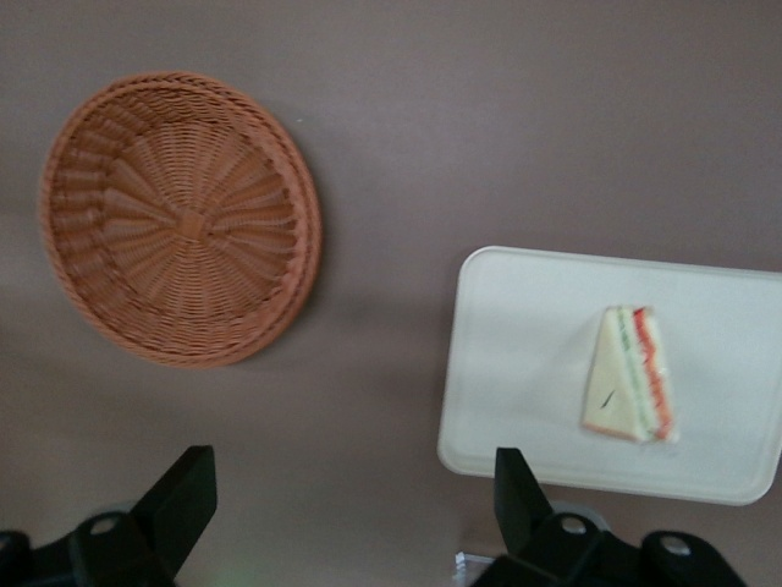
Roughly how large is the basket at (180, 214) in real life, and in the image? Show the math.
Real size ≈ 28.7 cm
Edge pixels: (75, 113), (287, 325)
Apparent size = √((287 − 75)² + (325 − 113)²) = 300 px
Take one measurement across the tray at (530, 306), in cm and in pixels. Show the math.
Real size ≈ 27.0 cm
Edge pixels: (605, 490), (628, 260)
Apparent size = √((628 − 605)² + (490 − 260)²) = 231 px
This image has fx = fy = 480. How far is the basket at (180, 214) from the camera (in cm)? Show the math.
Depth = focal length × real size ÷ apparent size = 480 × 28.7 ÷ 300 = 45.9 cm
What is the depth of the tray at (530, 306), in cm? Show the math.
Depth = focal length × real size ÷ apparent size = 480 × 27.0 ÷ 231 = 56.1 cm
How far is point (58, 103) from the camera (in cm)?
50.9
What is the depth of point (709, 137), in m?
0.472
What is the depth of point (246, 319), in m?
0.516
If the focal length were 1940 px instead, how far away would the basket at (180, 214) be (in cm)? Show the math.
Depth = focal length × real size ÷ apparent size = 1940 × 28.7 ÷ 300 = 185.6 cm
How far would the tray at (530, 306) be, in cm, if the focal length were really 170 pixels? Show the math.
Depth = focal length × real size ÷ apparent size = 170 × 27.0 ÷ 231 = 19.9 cm
